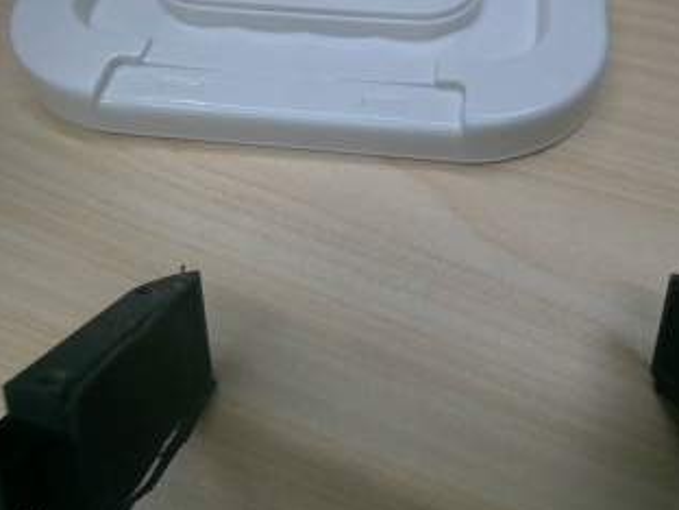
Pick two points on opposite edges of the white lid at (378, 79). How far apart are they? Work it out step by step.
Actual span ≈ 14.5 cm
Opposite edges: (33, 79), (599, 79)
Apparent span = 599 − 33 = 566 px
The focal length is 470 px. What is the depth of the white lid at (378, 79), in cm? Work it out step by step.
Depth = focal length × actual span ÷ apparent span = 470 × 14.5 ÷ 566 = 12.0 cm
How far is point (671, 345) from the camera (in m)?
0.080
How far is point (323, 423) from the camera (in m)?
0.093
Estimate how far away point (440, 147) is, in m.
0.118
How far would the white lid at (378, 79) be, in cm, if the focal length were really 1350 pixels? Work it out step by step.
Depth = focal length × actual span ÷ apparent span = 1350 × 14.5 ÷ 566 = 34.6 cm
